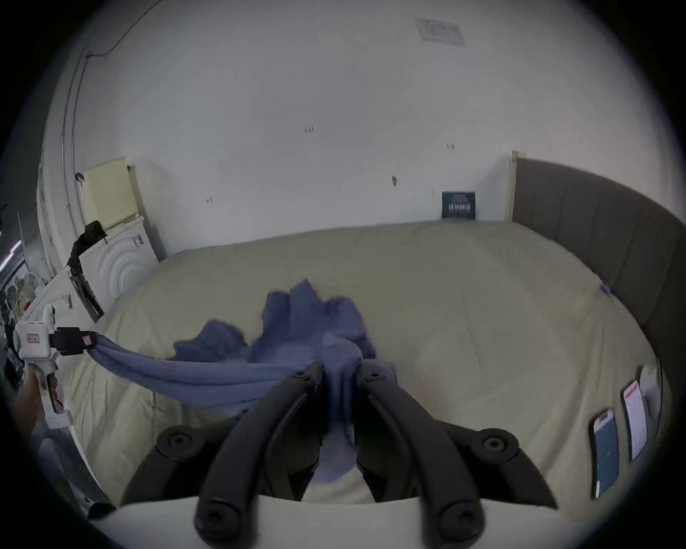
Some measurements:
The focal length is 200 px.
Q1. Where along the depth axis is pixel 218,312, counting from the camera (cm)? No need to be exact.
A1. 44 centimeters

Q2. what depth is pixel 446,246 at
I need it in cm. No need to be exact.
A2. 57 centimeters

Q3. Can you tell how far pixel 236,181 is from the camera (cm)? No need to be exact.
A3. 86 centimeters

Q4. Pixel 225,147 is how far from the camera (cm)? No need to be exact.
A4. 77 centimeters

